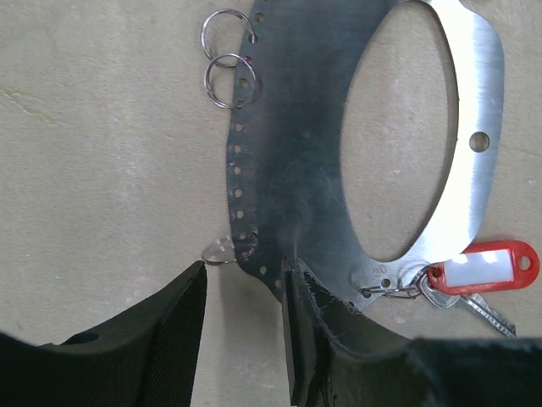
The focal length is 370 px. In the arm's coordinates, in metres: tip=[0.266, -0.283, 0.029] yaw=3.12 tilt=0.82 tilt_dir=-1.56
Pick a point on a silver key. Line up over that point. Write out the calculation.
Silver key: pixel (472, 303)
Going straight down, the gripper lands at: (252, 258)
Gap right in the image ~ 0.102 m
Gap up in the image ~ -0.021 m
Image right, in the arm's axes = (cos(yaw), sin(yaw)) = (cos(3.12), sin(3.12)) = (-1.000, 0.022)
Image up, in the arm's axes = (-sin(yaw), cos(yaw)) = (-0.022, -1.000)
Move = gap right * image right + gap up * image up = 0.102 * (-1.000, 0.022) + (-0.021) * (-0.022, -1.000) = (-0.102, 0.023) m
Target = tip + move = (0.266, -0.283) + (-0.102, 0.023) = (0.164, -0.260) m
Length of the move = sqrt((-0.102)**2 + 0.023**2) = 0.105 m
Lined up before moving (within 0.02 m)? 0.105 >= 0.02, so no
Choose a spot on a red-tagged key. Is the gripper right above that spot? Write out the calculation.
Red-tagged key: pixel (495, 266)
Going straight down, the gripper lands at: (252, 258)
Gap right in the image ~ 0.110 m
Gap up in the image ~ -0.003 m
Image right, in the arm's axes = (cos(yaw), sin(yaw)) = (cos(3.12), sin(3.12)) = (-1.000, 0.022)
Image up, in the arm's axes = (-sin(yaw), cos(yaw)) = (-0.022, -1.000)
Move = gap right * image right + gap up * image up = 0.110 * (-1.000, 0.022) + (-0.003) * (-0.022, -1.000) = (-0.110, 0.005) m
Target = tip + move = (0.266, -0.283) + (-0.110, 0.005) = (0.156, -0.278) m
Length of the move = sqrt((-0.110)**2 + 0.005**2) = 0.110 m
Lined up (within 0.02 m)? 0.110 >= 0.02, so no
